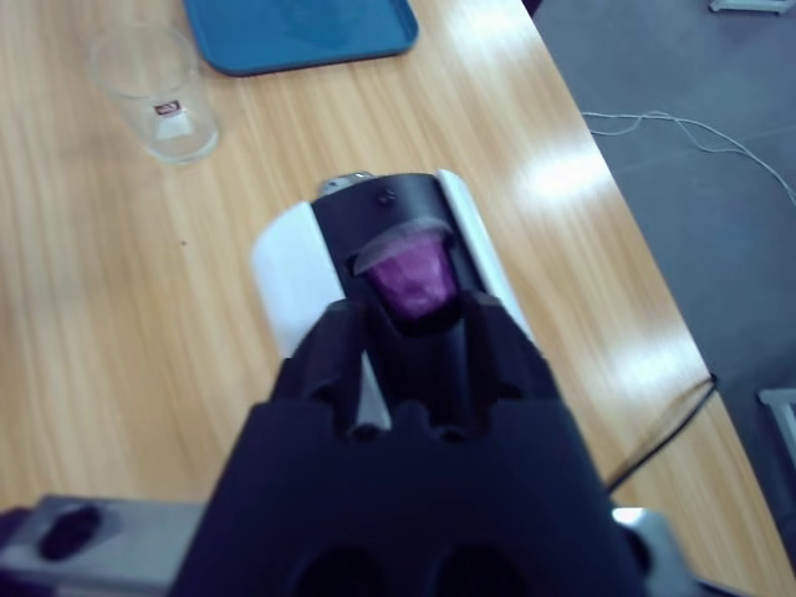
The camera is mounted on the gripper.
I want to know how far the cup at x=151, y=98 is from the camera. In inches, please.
10 inches
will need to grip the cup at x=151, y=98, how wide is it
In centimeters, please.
7 centimeters
